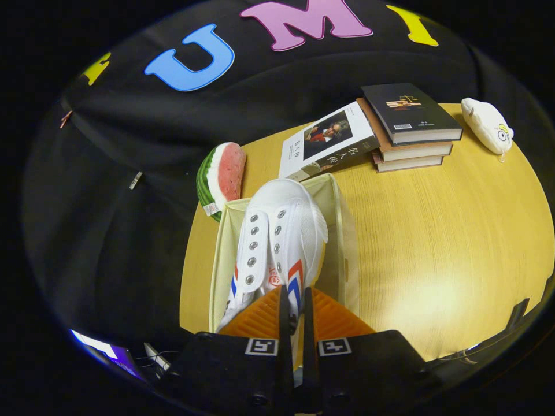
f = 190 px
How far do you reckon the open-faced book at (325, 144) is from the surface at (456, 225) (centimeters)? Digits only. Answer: 34.8
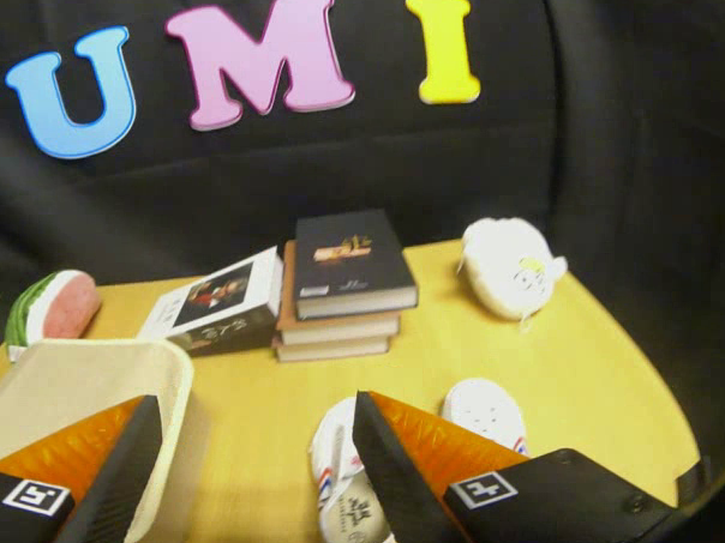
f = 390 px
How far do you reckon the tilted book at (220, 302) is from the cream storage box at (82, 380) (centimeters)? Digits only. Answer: 25.6
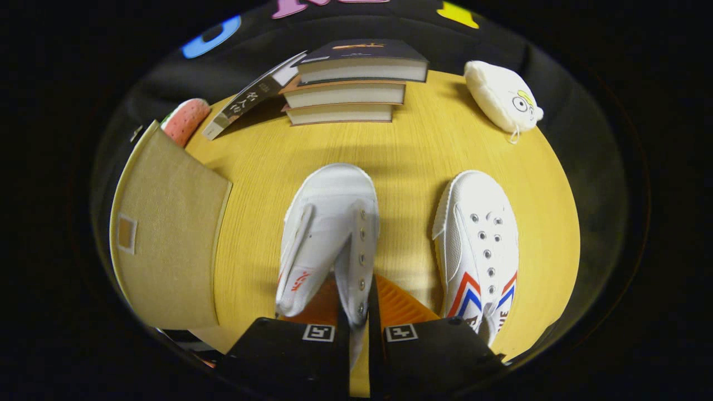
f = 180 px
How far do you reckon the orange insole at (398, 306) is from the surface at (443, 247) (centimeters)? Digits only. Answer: 8.0
